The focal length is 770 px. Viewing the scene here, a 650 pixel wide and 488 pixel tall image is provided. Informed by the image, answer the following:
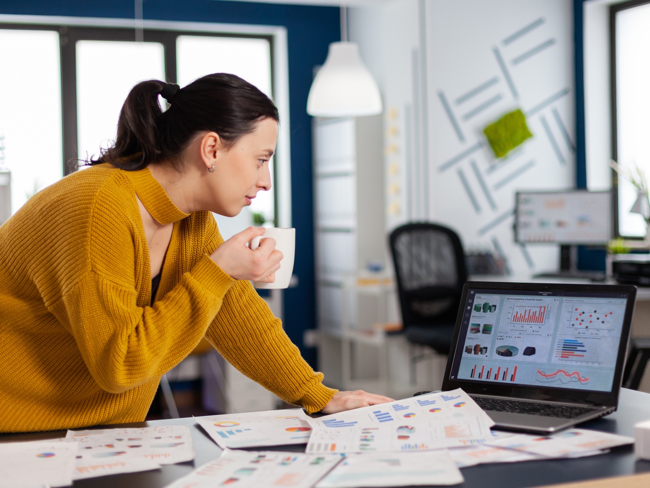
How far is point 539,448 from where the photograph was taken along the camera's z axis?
3.45ft

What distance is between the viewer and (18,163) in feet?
15.9

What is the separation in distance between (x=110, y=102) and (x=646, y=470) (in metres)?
4.63

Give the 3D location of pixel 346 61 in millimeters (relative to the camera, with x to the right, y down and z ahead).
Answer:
(114, -958, 4026)

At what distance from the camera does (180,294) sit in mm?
1206

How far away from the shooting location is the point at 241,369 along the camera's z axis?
4.95 ft

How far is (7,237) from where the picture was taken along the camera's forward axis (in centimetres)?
128

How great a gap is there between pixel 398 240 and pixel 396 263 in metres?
0.13

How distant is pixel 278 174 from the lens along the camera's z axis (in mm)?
5497

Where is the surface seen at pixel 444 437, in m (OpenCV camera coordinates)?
(0.17, 0.28, 1.11)

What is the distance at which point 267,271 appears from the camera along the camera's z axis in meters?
1.28

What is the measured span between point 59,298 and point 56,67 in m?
4.14

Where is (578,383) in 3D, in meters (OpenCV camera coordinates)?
(0.42, 0.23, 1.26)

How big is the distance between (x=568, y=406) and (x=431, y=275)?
9.26 feet

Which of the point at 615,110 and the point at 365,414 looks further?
the point at 615,110

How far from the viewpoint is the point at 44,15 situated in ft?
15.5

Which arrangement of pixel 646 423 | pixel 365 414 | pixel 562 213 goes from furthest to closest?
pixel 562 213 > pixel 365 414 > pixel 646 423

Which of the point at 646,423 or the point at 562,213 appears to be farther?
the point at 562,213

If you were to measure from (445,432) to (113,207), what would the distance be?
2.04ft

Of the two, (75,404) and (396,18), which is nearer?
(75,404)

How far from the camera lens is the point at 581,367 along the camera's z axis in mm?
1265

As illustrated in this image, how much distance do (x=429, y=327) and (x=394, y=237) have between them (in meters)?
0.50

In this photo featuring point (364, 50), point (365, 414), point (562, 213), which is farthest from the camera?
point (364, 50)
